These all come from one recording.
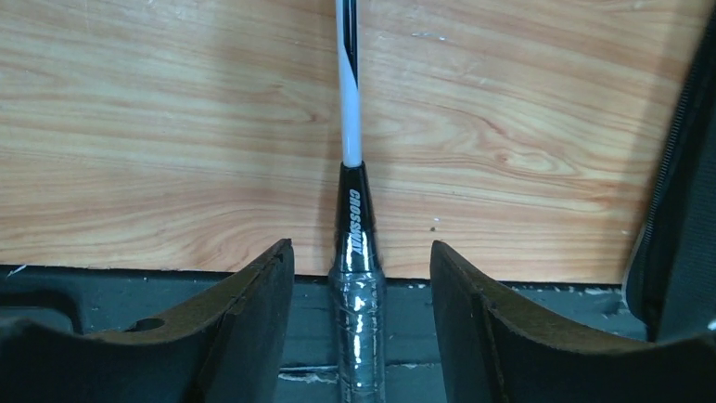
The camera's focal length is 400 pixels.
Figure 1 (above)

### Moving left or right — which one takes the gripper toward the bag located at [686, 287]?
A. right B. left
A.

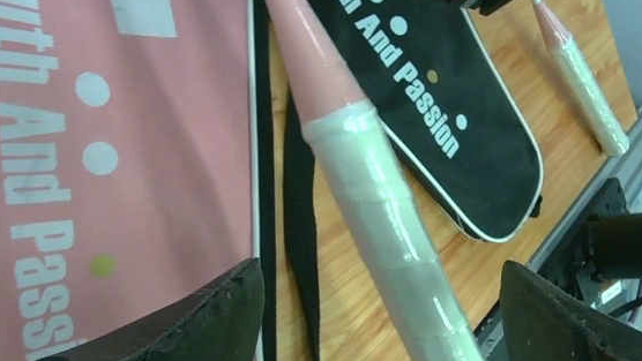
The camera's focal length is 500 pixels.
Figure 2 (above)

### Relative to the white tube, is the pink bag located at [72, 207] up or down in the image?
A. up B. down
B.

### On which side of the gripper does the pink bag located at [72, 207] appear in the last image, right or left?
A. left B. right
A.

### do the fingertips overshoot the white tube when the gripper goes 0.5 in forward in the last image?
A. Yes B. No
B.

